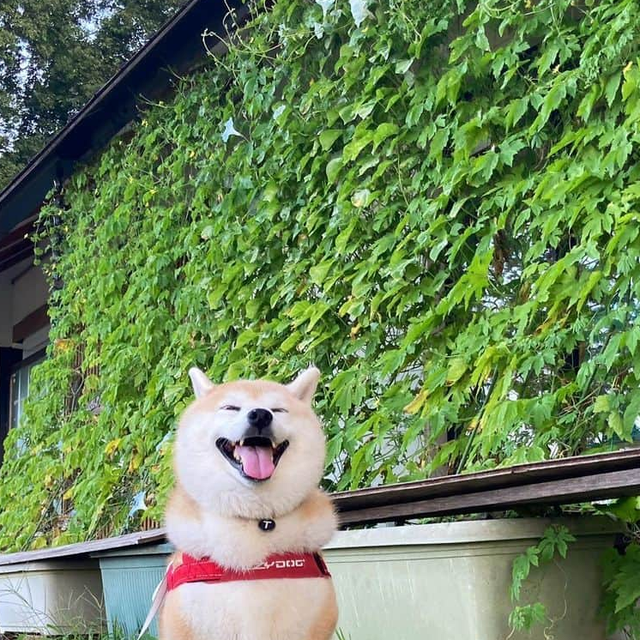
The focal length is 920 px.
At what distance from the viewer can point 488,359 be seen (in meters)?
3.22

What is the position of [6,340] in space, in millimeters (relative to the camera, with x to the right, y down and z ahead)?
(-3620, 229, 10489)

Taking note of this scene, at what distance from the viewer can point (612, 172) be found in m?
3.09

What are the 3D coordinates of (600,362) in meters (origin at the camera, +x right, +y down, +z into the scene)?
(0.88, 0.14, 2.97)

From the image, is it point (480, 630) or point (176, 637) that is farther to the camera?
point (480, 630)

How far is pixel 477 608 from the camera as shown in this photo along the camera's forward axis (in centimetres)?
261

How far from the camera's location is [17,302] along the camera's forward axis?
1057 centimetres

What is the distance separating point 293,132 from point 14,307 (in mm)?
7145

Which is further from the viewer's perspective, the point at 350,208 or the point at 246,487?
the point at 350,208

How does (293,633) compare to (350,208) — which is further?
(350,208)

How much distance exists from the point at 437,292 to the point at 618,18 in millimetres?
1145

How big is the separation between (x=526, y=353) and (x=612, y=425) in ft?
1.33

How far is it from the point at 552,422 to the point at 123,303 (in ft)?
11.1

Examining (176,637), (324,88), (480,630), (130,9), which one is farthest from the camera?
(130,9)

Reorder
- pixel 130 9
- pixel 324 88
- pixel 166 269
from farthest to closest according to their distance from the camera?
pixel 130 9 → pixel 166 269 → pixel 324 88

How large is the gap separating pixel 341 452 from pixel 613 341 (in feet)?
4.22

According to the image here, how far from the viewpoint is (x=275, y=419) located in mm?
2230

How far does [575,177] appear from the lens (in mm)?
3143

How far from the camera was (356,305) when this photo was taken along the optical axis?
12.6 ft

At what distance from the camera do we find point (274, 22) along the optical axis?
4694mm

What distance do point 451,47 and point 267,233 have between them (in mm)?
1304

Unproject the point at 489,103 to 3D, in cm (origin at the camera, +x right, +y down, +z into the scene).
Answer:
(65, -84, 368)

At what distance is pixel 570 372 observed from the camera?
3.27 m
